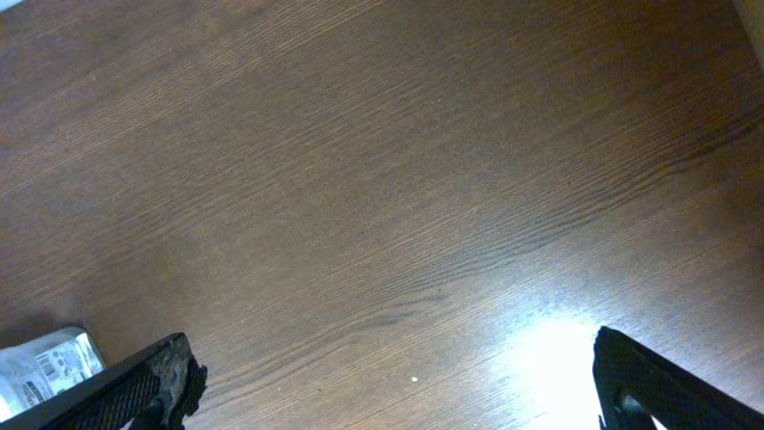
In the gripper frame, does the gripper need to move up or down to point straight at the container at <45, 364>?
The gripper should go down.
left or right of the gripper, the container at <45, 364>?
Going by the photo, left.
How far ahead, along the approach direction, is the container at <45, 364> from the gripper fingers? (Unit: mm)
152 mm more.
